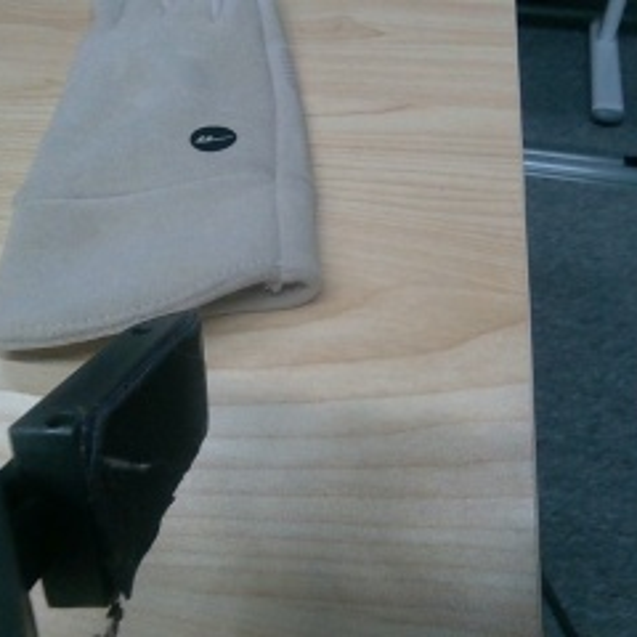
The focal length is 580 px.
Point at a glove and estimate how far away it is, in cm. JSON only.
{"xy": [165, 218], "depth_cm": 16.3}
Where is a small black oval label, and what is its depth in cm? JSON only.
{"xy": [211, 139], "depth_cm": 18.5}
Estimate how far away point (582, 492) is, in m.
0.785
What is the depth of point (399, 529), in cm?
11.9
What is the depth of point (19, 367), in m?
0.146
